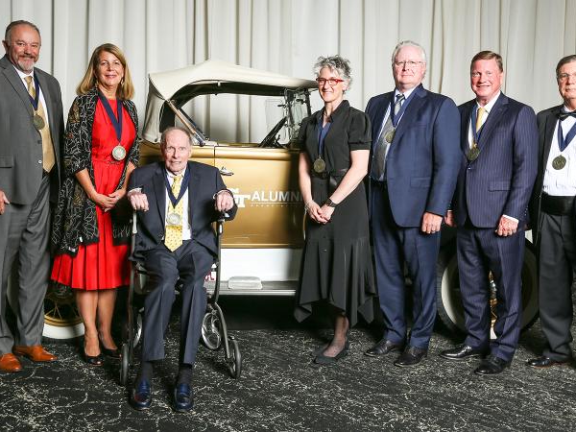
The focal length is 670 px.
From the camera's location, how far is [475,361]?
3685mm

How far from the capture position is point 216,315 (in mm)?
3428

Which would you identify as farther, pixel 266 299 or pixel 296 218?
pixel 266 299

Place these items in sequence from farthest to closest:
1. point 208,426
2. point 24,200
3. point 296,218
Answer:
point 296,218
point 24,200
point 208,426

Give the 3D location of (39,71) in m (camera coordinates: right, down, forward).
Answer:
(-1.34, -0.78, 3.63)

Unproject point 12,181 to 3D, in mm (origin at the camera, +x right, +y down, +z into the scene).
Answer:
(-1396, -172, 3415)

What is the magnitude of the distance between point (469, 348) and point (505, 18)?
4.94 meters

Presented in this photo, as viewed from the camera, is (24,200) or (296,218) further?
(296,218)

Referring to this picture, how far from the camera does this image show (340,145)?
3.54 meters

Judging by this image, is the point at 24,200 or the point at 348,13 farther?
the point at 348,13

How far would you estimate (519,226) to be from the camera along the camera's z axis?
11.4ft

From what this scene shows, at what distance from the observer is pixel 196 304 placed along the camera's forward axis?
122 inches

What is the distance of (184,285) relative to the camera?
3.16 m

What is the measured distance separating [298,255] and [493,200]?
1.29 meters

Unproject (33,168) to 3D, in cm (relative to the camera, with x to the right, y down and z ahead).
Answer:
(-130, -24, 345)

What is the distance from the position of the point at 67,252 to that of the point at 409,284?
2.08 m

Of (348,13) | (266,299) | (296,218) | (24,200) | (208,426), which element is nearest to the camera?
(208,426)

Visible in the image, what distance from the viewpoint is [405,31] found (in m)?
7.14

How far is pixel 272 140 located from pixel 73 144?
1354mm

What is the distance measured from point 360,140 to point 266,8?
3444mm

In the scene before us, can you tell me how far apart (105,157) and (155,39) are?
9.88ft

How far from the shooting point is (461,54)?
7.32 meters

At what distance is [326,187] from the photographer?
362 centimetres
